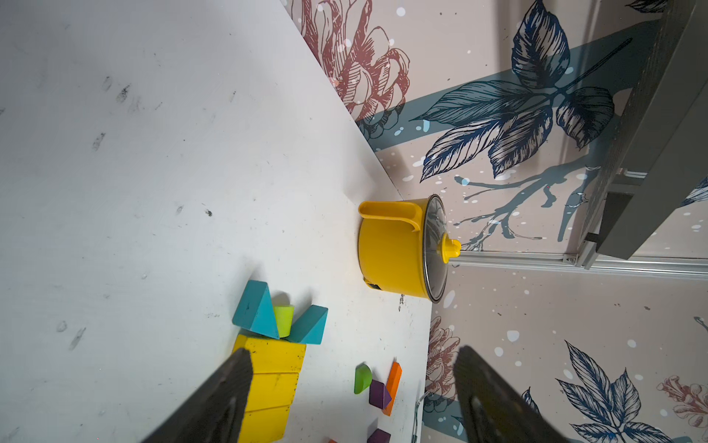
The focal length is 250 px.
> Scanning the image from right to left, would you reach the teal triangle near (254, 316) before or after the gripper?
after
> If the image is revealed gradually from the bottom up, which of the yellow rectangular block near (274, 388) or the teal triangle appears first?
the yellow rectangular block
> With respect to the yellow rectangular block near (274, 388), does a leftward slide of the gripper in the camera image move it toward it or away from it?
toward it
